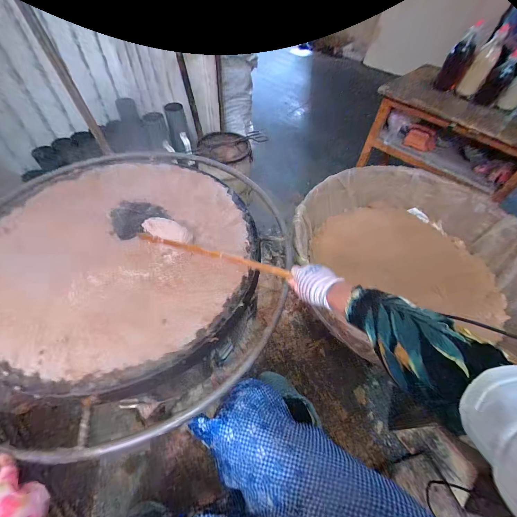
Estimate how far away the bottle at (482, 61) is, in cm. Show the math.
Edge pixels: (508, 24), (461, 96)
Actual size: about 29.1 cm
Size in the image = sqrt((508 - 461)^2 + (96 - 24)^2) = 86 px
Focal length: about 250 px
Distance = focal length * actual size / size in the image = 250 * 29.1 / 86 = 84.6 cm
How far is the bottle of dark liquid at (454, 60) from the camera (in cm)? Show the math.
Edge pixels: (478, 21), (442, 91)
Actual size: about 27.1 cm
Size in the image = sqrt((478 - 442)^2 + (91 - 21)^2) = 79 px
Distance = focal length * actual size / size in the image = 250 * 27.1 / 79 = 85.8 cm
